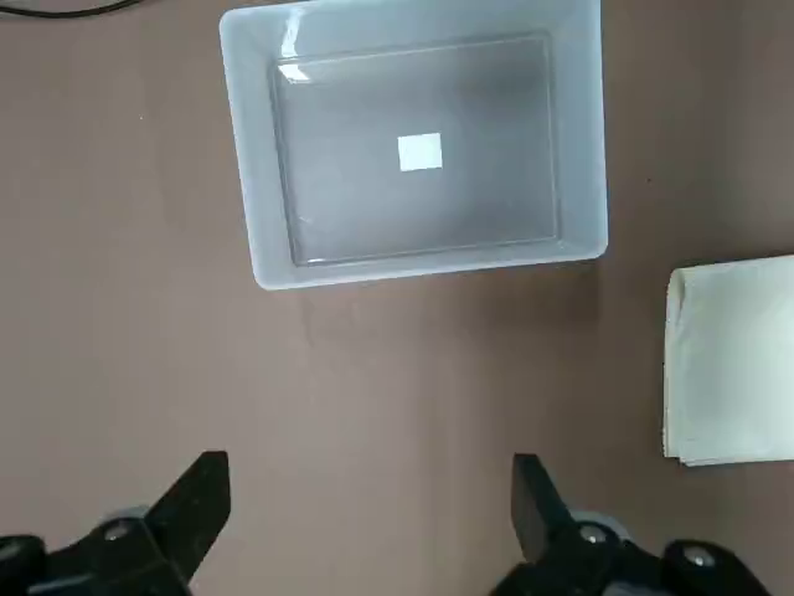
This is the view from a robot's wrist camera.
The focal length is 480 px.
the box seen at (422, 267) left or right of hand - Right.
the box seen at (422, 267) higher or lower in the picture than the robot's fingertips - Higher.
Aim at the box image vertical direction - Up.
